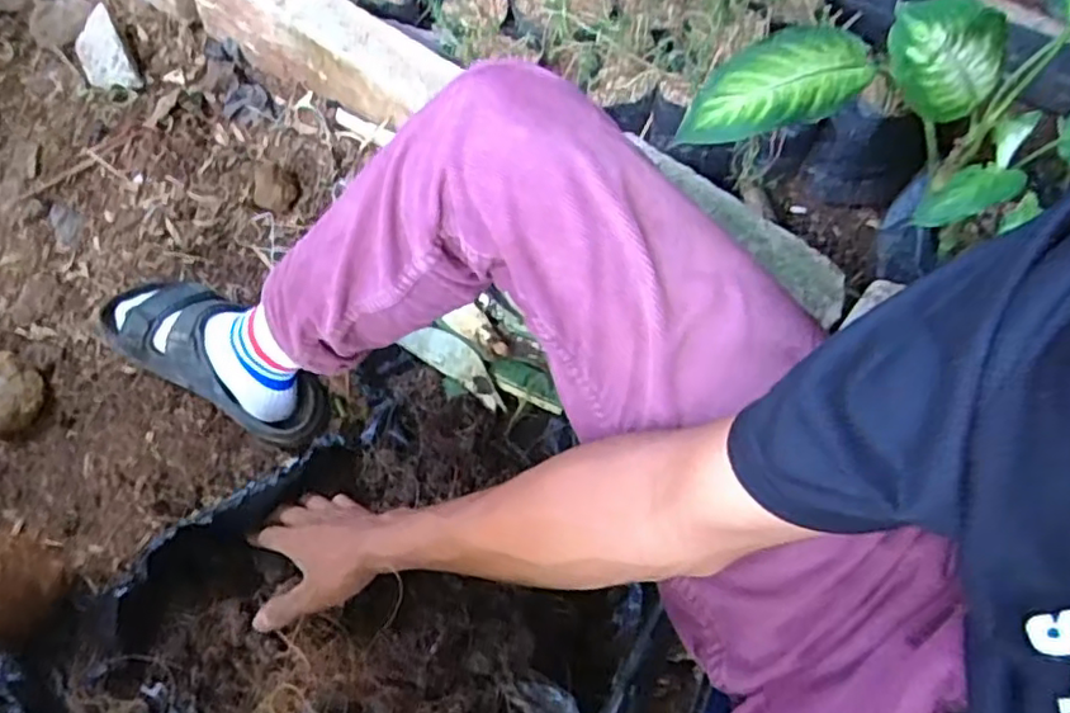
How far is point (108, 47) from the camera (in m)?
1.075
